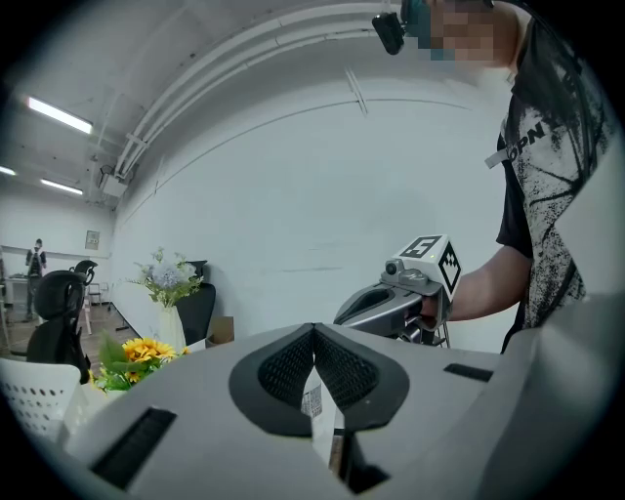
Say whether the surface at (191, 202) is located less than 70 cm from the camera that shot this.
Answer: no
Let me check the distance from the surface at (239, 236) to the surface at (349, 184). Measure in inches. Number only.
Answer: 27.8
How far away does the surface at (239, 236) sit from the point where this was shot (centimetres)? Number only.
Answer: 85.9
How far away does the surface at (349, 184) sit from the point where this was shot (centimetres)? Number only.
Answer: 71.5
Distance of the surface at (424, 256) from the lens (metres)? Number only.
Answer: 0.164
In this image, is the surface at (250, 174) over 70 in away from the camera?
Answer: no
